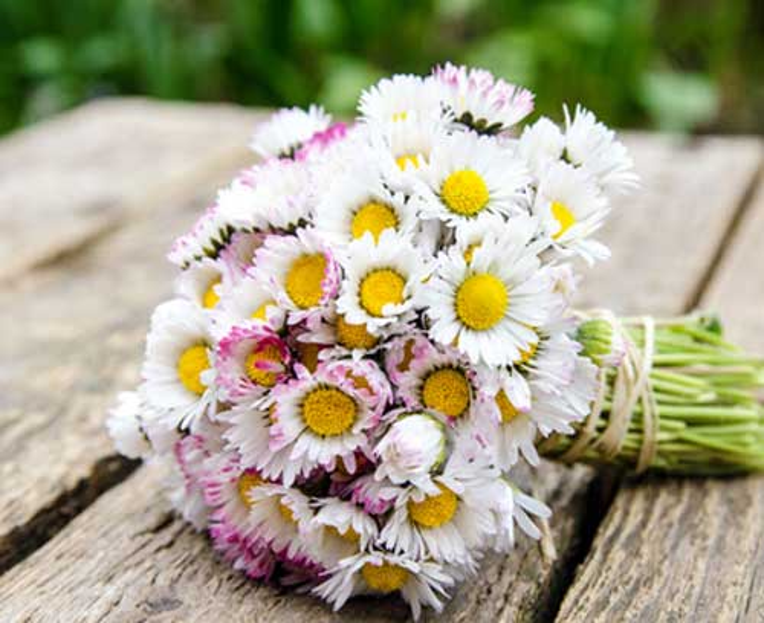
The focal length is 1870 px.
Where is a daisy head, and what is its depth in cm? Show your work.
Pixel: (492, 296)
Opposite edges: (456, 345), (537, 225)
Size in the image = √((537 − 456)² + (345 − 225)²) = 145 px
Real size ≈ 2.5 cm
Distance from the camera = focal length × real size ÷ size in the image = 1870 × 2.5 ÷ 145 = 32.2 cm
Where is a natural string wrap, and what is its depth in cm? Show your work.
Pixel: (622, 400)
Opposite edges: (607, 458), (642, 318)
Size in the image = √((642 − 607)² + (458 − 318)²) = 144 px
Real size ≈ 2.9 cm
Distance from the camera = focal length × real size ÷ size in the image = 1870 × 2.9 ÷ 144 = 37.7 cm
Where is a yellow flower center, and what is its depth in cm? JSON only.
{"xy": [482, 301], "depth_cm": 32.4}
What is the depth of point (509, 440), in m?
0.333
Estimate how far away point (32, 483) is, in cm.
39.3
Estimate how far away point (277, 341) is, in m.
0.332
